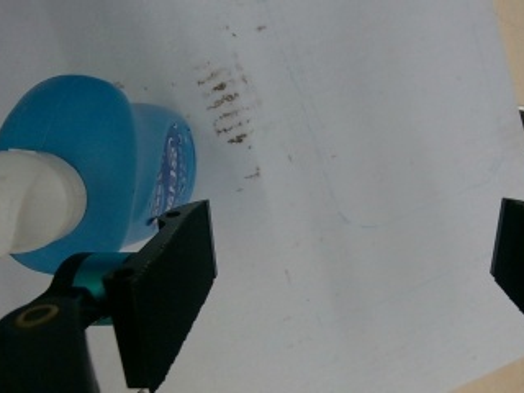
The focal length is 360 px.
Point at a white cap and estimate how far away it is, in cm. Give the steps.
Pixel: (28, 195)
Edges: (27, 151), (27, 251)
Apparent span = 251 - 151 = 100 px
Real span ≈ 3.3 cm
Distance from the camera = focal length × real span / apparent span = 360 × 3.3 / 100 = 11.9 cm
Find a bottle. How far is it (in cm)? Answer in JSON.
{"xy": [85, 169], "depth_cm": 13.8}
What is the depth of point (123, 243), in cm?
15.6
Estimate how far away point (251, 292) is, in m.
0.32
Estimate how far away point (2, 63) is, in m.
0.27
